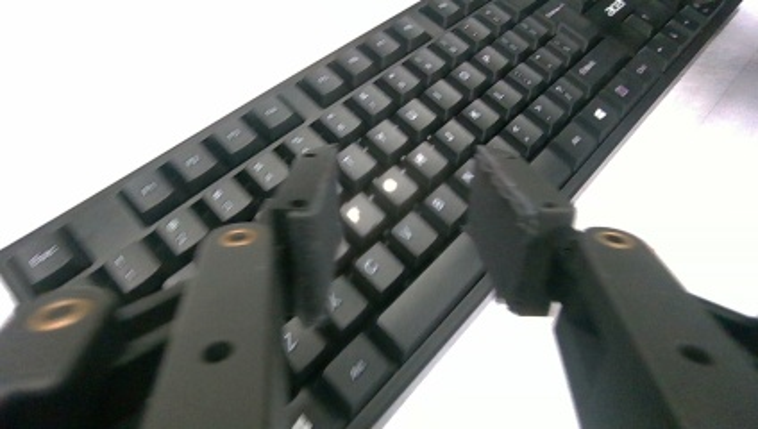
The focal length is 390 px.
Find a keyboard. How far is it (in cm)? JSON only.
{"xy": [508, 74], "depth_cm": 19.1}
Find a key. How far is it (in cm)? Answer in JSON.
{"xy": [49, 261], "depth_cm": 12.7}
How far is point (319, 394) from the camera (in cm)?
12.2
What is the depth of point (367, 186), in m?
0.158
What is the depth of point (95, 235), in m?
0.135
